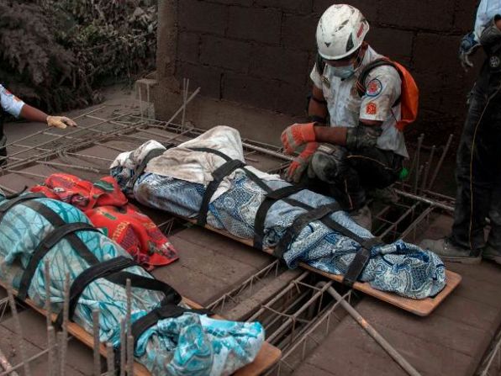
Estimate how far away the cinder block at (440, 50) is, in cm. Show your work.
Edges: (413, 51), (458, 51)
Real size ≈ 32.9 cm
Size in the image = 458 − 413 = 45 px
Focal length ≈ 600 px
Depth = focal length × real size / size in the image = 600 × 32.9 / 45 = 438.7 cm
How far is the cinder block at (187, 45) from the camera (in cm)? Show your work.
Edges: (189, 32), (189, 62)
Real size ≈ 29.9 cm
Size in the image = 62 − 32 = 30 px
Depth = focal length × real size / size in the image = 600 × 29.9 / 30 = 598.0 cm
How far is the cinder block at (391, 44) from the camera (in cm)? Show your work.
Edges: (368, 39), (412, 46)
Real size ≈ 34.8 cm
Size in the image = √((412 − 368)² + (46 − 39)²) = 45 px
Depth = focal length × real size / size in the image = 600 × 34.8 / 45 = 464.0 cm
